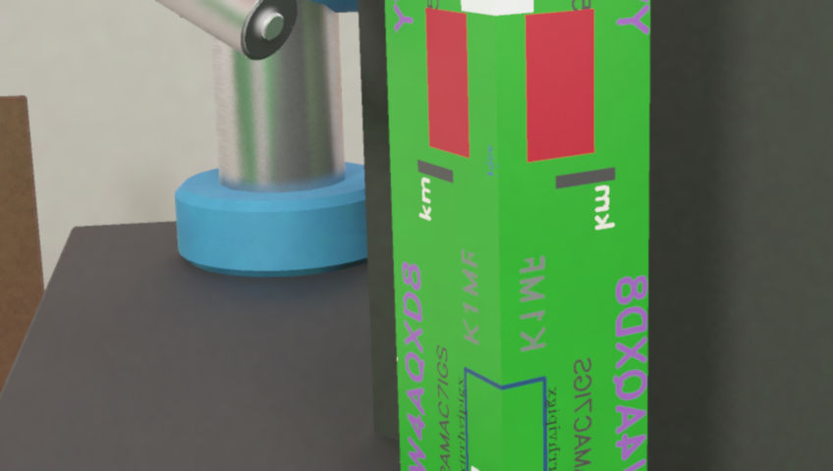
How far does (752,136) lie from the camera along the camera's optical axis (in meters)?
0.383

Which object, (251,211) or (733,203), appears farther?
(251,211)

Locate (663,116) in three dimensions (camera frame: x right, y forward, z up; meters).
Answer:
(0.064, 0.401, 0.031)

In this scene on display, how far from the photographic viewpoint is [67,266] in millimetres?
727

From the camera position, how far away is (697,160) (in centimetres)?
39.6

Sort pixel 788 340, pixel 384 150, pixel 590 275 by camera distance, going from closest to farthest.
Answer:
pixel 590 275 → pixel 788 340 → pixel 384 150

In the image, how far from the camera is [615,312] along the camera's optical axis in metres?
0.337

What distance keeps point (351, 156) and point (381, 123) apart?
3043 millimetres

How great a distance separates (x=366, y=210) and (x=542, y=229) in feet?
0.563

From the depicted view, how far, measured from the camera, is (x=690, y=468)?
41.7 cm

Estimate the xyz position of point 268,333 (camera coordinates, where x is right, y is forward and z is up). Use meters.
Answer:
(-0.059, 0.616, -0.039)

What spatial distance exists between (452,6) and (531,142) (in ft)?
0.108

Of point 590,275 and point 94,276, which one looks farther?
point 94,276

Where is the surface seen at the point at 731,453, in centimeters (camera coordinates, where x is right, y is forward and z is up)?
(8.3, 40.6, -5.7)

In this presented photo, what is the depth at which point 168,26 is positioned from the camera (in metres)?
3.646

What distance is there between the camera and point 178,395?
1.795 ft

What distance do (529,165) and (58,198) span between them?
12.170 ft

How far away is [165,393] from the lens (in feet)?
1.803

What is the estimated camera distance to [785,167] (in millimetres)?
378

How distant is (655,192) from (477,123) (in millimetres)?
102

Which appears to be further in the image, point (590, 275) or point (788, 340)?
point (788, 340)

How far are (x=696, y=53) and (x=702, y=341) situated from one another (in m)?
0.076

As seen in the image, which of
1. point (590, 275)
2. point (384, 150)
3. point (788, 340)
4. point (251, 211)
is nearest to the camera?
point (590, 275)
